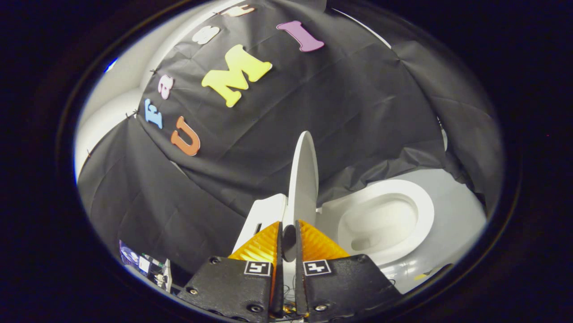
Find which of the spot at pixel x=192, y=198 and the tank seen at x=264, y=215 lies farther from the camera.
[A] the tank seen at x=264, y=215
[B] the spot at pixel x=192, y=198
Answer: [B]
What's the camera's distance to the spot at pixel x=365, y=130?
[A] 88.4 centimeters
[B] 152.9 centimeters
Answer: [A]
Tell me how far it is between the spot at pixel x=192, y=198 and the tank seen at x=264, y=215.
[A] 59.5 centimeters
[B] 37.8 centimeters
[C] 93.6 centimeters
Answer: [C]
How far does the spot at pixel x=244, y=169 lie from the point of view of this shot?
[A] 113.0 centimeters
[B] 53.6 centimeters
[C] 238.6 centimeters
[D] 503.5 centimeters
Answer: [A]
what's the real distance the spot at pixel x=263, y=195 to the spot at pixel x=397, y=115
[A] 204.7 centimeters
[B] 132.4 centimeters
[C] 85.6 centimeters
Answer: [B]
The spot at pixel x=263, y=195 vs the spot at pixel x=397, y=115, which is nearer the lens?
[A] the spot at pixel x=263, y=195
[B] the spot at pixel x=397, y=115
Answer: [B]
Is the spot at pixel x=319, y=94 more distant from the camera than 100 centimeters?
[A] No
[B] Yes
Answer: [A]
